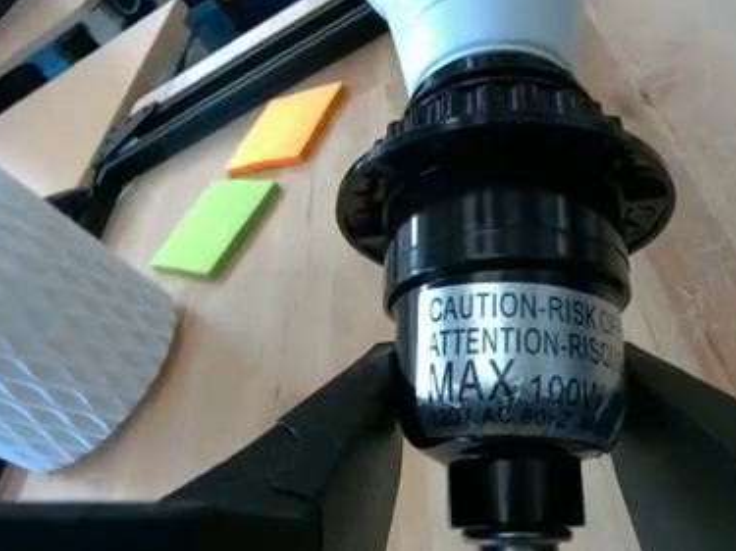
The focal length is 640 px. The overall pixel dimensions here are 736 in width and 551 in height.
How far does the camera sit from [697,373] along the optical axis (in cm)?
19.5

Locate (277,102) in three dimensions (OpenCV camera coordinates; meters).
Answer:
(-0.064, -0.126, 0.472)

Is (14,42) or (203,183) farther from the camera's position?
(14,42)

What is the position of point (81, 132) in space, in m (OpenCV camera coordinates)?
(-0.331, -0.169, 0.791)

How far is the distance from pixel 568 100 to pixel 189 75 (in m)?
0.56

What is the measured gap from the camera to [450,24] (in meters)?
0.10

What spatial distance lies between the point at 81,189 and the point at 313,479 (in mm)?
546

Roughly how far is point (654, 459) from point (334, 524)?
0.04m

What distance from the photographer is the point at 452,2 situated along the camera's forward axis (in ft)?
0.33

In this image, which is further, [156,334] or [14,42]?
[14,42]

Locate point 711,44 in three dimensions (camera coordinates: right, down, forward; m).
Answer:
(0.160, -0.108, 0.274)

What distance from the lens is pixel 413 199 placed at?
0.09 metres

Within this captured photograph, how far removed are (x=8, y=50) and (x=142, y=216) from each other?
1.96 m

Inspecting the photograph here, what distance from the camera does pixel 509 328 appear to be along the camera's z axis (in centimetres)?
7.8

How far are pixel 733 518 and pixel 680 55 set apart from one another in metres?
0.28

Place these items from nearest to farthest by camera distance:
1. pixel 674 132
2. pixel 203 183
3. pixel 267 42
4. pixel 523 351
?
pixel 523 351 < pixel 674 132 < pixel 203 183 < pixel 267 42

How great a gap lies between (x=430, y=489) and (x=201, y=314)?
195mm

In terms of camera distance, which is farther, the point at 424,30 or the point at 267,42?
the point at 267,42

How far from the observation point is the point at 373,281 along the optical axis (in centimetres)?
31.1

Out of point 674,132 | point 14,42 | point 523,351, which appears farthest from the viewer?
point 14,42

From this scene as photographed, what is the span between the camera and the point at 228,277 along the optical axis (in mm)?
385

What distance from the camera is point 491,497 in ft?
0.26

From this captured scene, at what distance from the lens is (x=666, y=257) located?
0.23m
